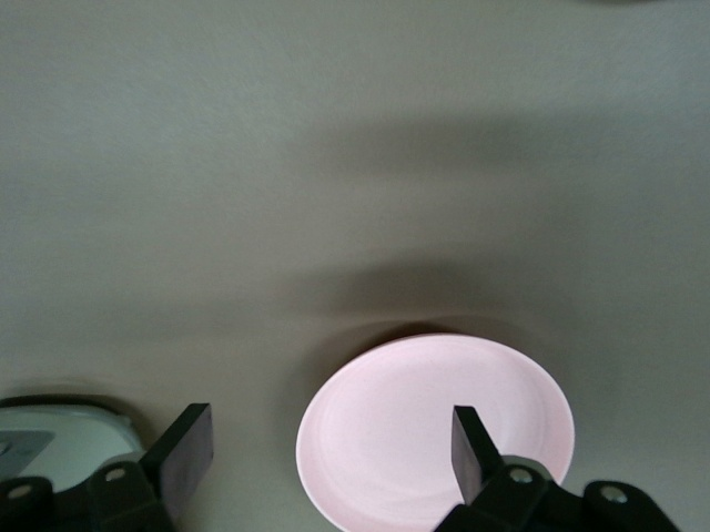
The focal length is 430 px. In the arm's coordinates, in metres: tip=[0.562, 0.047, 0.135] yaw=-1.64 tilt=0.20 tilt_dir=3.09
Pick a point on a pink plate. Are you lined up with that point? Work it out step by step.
Pink plate: at (433, 432)
Going straight down, the gripper lands at: (342, 305)
Error right in the picture ≈ 0.067 m
Error up in the picture ≈ -0.107 m
Picture right, in the arm's axes = (cos(yaw), sin(yaw)) = (cos(-1.64), sin(-1.64)) = (-0.069, -0.998)
Picture up, in the arm's axes = (-sin(yaw), cos(yaw)) = (0.998, -0.069)
Move = error right · picture right + error up · picture up = 0.067 · (-0.069, -0.998) + (-0.107) · (0.998, -0.069) = (-0.111, -0.059) m
Target = tip + move = (0.562, 0.047) + (-0.111, -0.059) = (0.451, -0.012) m
Length of the move = √((-0.111)² + (-0.059)²) = 0.126 m
Lined up (within 0.02 m)? 0.126 ≥ 0.02, so no
